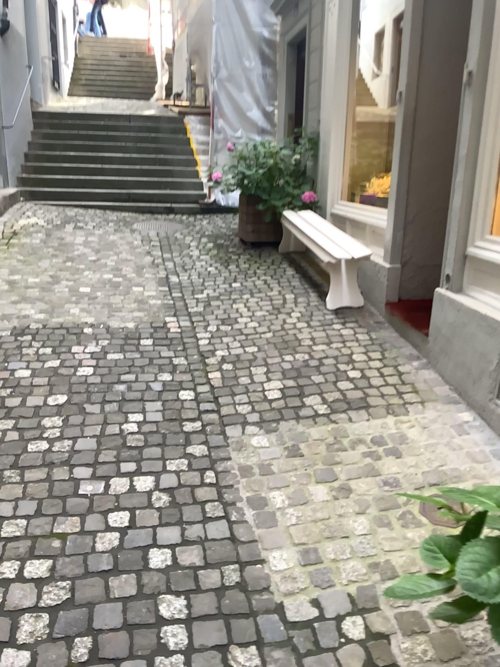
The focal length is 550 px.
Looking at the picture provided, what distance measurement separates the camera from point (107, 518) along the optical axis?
2.12 meters

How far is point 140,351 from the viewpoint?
11.7 feet

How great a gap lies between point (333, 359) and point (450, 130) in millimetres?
1822

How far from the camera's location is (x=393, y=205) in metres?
4.02

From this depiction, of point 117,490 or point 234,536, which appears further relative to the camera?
point 117,490

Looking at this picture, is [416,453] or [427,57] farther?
[427,57]

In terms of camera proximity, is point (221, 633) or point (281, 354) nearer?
point (221, 633)

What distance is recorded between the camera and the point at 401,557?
6.52ft

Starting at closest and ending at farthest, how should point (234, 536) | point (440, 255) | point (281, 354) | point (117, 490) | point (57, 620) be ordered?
1. point (57, 620)
2. point (234, 536)
3. point (117, 490)
4. point (281, 354)
5. point (440, 255)

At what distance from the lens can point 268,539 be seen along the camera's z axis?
210cm

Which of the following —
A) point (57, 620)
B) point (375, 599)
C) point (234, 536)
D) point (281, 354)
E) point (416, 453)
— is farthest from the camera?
point (281, 354)

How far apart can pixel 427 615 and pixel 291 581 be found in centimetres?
69

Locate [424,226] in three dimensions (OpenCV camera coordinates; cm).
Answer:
(125, -71, 393)

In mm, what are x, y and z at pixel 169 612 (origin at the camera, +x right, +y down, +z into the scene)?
(-253, 907, 1753)

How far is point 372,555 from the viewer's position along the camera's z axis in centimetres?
200

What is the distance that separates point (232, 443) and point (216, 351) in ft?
3.33

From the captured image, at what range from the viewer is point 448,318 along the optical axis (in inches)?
121

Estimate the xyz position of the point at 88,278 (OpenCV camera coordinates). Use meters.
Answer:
(-1.42, -0.42, 4.89)

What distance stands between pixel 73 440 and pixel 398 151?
295 centimetres

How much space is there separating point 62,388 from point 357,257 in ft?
8.08

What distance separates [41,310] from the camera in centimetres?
412

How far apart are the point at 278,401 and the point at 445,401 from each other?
894 mm

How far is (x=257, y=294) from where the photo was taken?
4.63 metres
